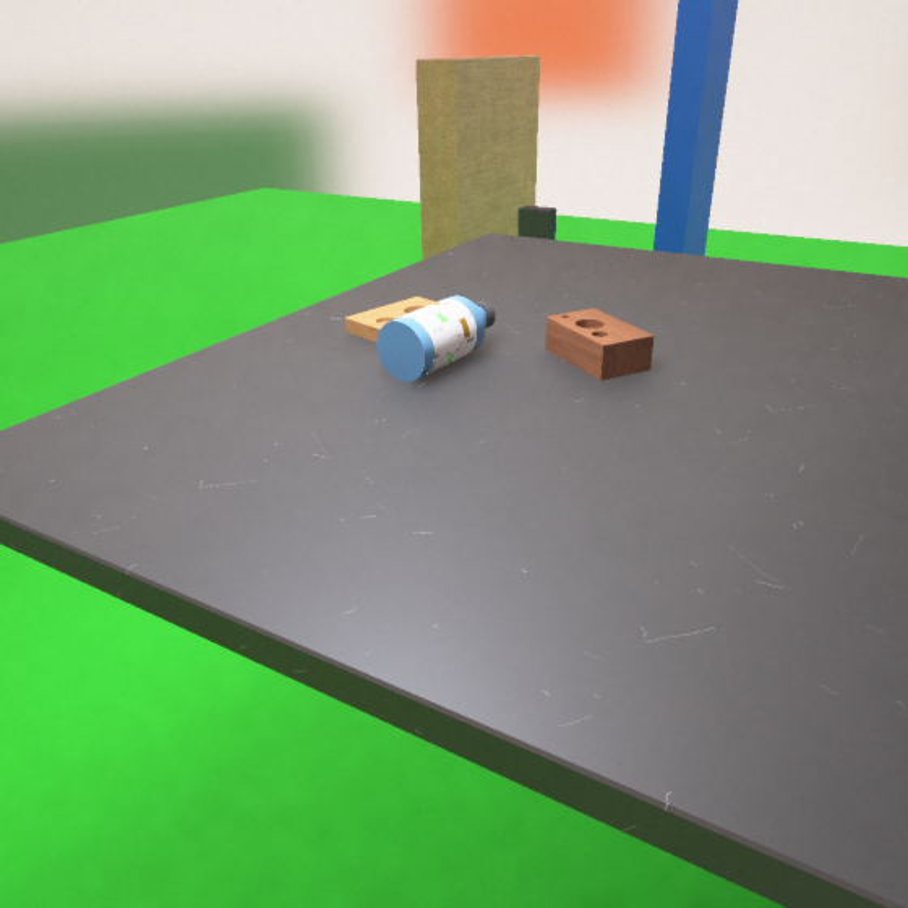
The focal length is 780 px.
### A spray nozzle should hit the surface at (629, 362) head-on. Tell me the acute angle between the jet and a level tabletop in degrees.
0 degrees

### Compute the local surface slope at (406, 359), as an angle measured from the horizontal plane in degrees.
90 degrees

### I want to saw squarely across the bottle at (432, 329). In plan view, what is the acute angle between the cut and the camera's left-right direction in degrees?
37 degrees

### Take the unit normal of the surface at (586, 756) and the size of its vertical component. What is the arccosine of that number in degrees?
0 degrees

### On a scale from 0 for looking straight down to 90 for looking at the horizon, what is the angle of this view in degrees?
62 degrees

